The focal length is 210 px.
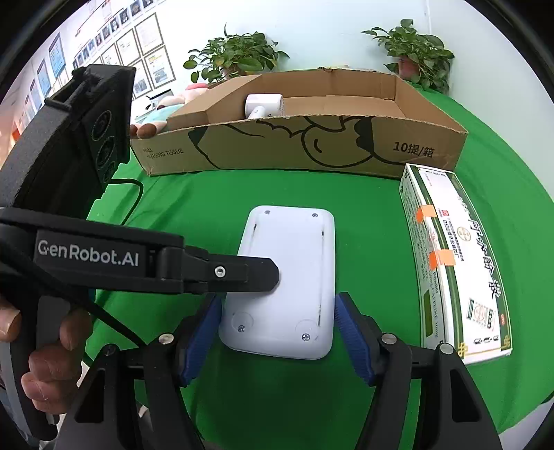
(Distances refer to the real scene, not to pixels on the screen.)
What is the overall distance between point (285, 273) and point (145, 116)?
1.941ft

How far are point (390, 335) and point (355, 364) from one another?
0.063 feet

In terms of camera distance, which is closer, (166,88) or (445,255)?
(445,255)

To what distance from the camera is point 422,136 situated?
15.6cm

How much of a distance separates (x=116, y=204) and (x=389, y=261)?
0.385 metres

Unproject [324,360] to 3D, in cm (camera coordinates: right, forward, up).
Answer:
(2.9, 11.6, -7.6)

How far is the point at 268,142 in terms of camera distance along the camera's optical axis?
0.215 metres

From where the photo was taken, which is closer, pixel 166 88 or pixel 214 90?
pixel 214 90

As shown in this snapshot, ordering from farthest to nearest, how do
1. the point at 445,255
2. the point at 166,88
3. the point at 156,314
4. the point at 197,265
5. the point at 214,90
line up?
the point at 166,88, the point at 214,90, the point at 156,314, the point at 445,255, the point at 197,265

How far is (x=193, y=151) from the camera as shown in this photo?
24.4 cm

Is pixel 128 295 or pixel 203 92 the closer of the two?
pixel 128 295

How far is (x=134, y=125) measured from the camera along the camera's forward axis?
225 millimetres

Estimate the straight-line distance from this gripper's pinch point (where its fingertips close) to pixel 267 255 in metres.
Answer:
0.030

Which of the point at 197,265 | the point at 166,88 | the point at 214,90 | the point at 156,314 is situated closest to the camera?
the point at 197,265

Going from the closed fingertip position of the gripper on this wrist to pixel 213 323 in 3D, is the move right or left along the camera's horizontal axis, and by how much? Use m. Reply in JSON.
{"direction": "left", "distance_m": 0.034}

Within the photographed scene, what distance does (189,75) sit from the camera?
41.52 inches

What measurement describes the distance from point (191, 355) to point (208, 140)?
23.1cm

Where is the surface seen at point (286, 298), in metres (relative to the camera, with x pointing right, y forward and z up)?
(0.005, 0.124, -0.034)

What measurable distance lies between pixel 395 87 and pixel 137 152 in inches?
21.95

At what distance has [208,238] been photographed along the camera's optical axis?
0.635ft

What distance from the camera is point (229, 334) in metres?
0.117

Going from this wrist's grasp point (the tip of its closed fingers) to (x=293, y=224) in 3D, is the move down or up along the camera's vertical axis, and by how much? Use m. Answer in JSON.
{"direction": "up", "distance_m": 0.048}

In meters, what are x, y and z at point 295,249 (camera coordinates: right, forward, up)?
(0.012, 0.141, -0.006)

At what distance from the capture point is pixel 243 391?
10.9 cm

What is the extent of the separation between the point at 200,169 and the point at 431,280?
29.1 centimetres

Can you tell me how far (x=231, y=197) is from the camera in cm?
22.5

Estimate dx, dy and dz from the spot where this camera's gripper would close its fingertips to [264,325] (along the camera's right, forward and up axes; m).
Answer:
(-0.008, -0.013, -0.013)
